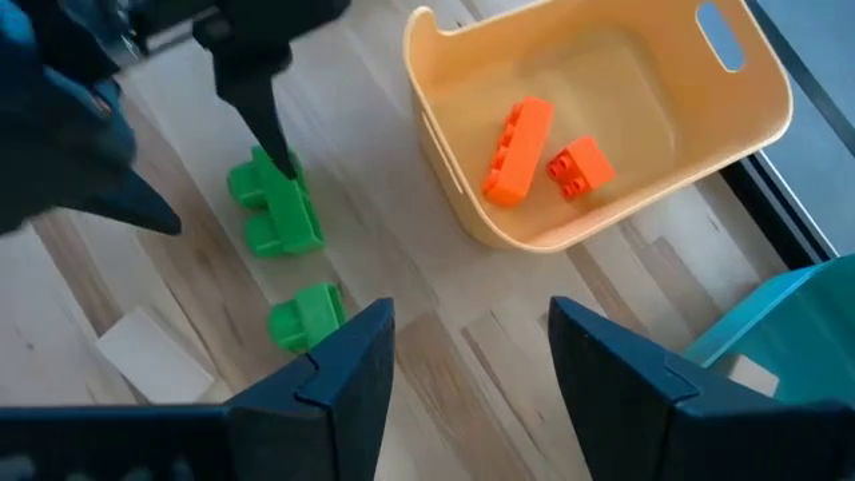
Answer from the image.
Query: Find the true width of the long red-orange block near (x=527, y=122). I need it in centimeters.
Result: 2.7
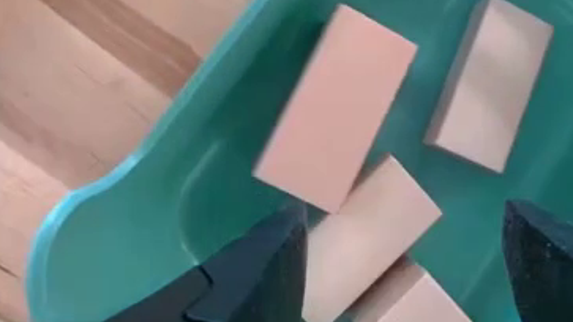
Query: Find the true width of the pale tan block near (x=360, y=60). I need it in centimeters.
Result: 2.9
